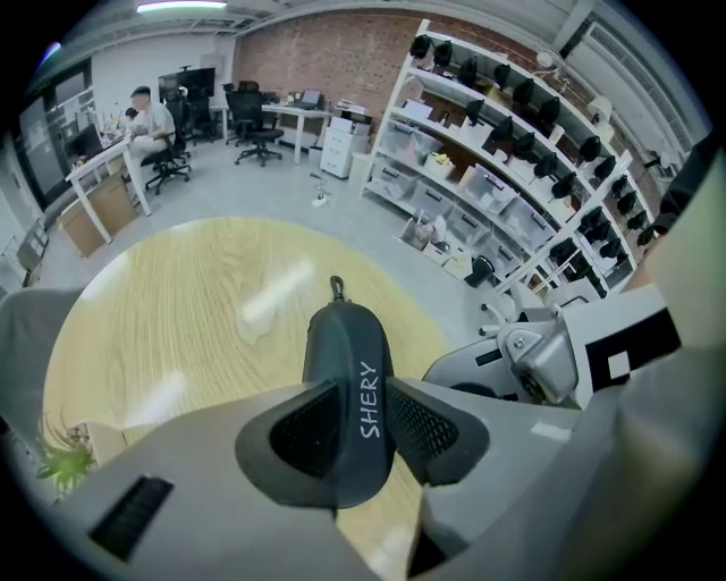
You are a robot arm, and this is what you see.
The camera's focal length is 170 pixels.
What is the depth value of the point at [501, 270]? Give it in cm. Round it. about 154 cm
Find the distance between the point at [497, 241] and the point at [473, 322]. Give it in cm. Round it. about 86 cm
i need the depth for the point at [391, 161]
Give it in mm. about 1570 mm
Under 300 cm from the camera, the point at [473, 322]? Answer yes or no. yes
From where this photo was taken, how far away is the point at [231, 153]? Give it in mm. about 2026 mm
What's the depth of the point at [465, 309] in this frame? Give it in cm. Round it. about 143 cm
